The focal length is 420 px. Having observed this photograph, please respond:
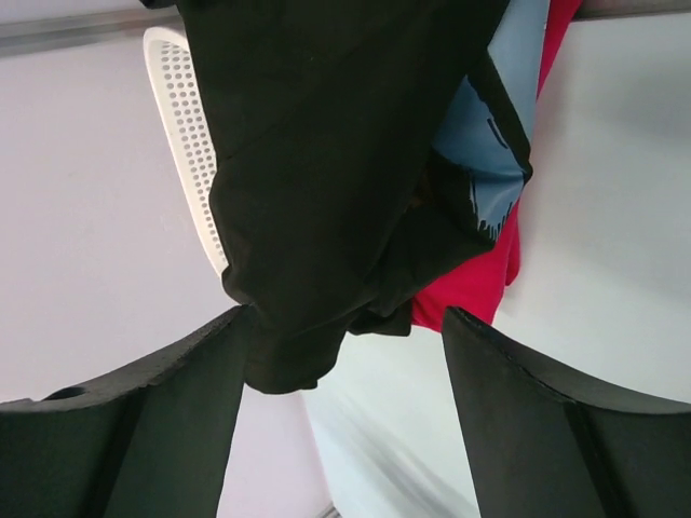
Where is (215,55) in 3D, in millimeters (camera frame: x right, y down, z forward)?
(-76, -117, 236)

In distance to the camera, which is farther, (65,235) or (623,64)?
(65,235)

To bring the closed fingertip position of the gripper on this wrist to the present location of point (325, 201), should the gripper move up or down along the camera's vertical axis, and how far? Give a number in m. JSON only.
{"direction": "up", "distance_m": 0.044}

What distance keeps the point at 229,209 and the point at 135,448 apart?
0.581 feet

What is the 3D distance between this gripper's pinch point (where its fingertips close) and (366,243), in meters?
0.05

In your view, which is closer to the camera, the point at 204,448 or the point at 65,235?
the point at 204,448

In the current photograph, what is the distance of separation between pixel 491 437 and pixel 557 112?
0.20m

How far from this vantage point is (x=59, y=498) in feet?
0.19

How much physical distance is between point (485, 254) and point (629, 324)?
0.311ft

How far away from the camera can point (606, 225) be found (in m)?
0.23

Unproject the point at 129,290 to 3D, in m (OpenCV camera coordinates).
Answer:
(-0.338, 0.044, 0.640)

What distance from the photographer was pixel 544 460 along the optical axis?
2.85 inches

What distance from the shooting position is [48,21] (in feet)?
1.53

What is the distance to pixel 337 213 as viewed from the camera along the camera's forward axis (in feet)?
0.62

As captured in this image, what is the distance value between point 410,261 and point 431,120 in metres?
0.07

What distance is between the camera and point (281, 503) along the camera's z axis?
1023mm

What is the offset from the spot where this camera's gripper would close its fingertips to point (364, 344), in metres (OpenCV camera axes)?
(0.019, 0.091, 0.404)

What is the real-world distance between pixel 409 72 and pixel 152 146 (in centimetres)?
53.1

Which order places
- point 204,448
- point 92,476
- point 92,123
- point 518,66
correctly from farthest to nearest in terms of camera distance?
point 92,123, point 518,66, point 204,448, point 92,476

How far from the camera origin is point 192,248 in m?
0.68

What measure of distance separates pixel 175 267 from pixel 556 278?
57.4cm

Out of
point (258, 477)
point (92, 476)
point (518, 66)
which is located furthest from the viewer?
point (258, 477)

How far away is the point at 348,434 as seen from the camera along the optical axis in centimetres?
76.0

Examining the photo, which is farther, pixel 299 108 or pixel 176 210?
pixel 176 210

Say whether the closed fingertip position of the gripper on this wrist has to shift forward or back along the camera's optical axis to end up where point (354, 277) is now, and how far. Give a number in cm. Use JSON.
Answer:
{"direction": "forward", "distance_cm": 4.8}

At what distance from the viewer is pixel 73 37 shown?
496 mm

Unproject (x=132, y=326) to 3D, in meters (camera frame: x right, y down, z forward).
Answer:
(-0.344, 0.102, 0.661)
